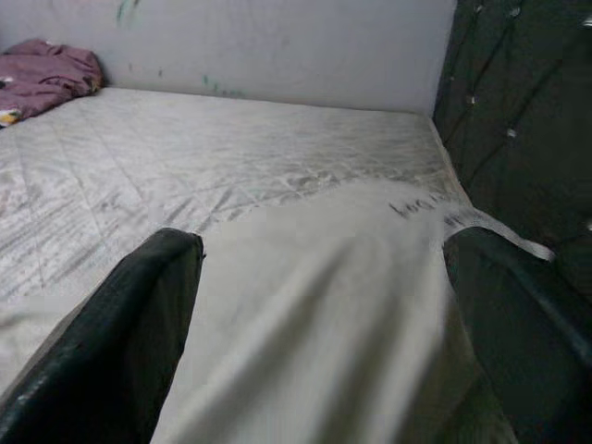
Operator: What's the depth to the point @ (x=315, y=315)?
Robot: 27.3 cm or so.
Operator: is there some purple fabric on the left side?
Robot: yes, there is
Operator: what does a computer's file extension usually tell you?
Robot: the type of file
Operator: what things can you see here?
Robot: white cloth, quilted mattress, purple fabric, dark tufted panel, wall, gripper fingers
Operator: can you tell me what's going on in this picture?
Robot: a dark two-fingered gripper is over a bed with a pale quilted surface and a rumpled white cloth, with a purple patterned fabric off to the left and a dark tufted panel on the right.
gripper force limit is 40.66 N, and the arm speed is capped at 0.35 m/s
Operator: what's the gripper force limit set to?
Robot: 40.66 N
